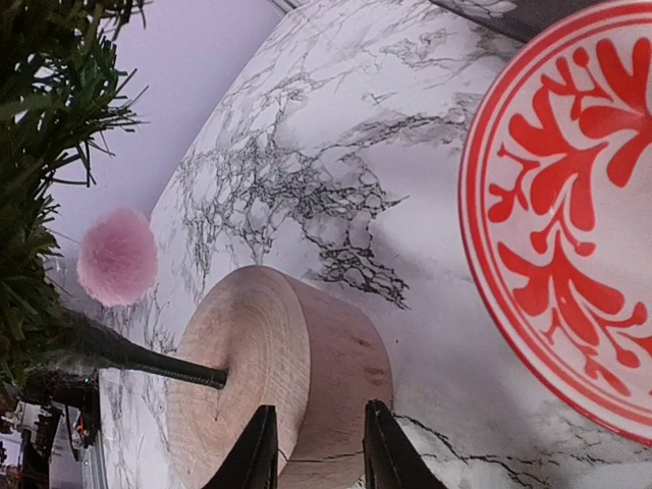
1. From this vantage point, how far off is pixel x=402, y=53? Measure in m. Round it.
0.24
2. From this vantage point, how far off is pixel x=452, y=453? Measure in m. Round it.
0.10
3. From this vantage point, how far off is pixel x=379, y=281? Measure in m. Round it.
0.16
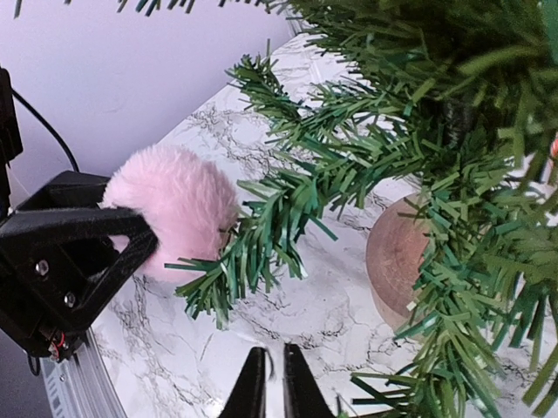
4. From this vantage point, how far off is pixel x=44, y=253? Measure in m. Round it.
0.11
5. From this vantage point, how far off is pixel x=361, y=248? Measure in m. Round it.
0.26
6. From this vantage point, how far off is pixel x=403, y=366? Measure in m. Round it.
0.19
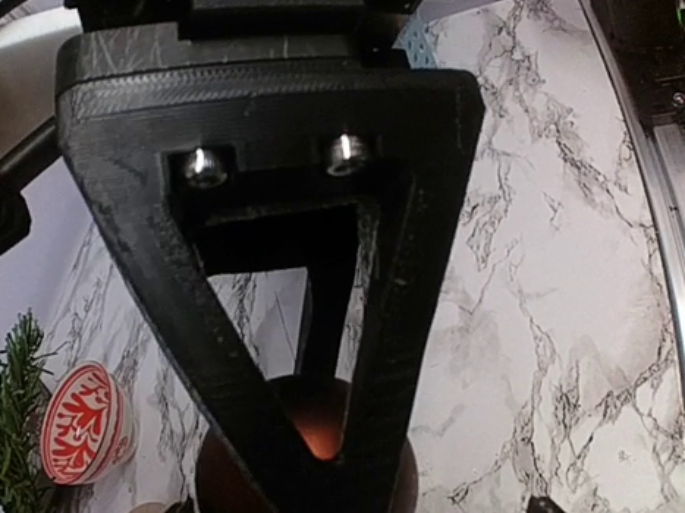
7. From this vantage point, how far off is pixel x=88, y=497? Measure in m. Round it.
0.40
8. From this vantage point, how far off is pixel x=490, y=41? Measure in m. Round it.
0.45
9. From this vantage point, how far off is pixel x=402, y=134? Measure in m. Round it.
0.07
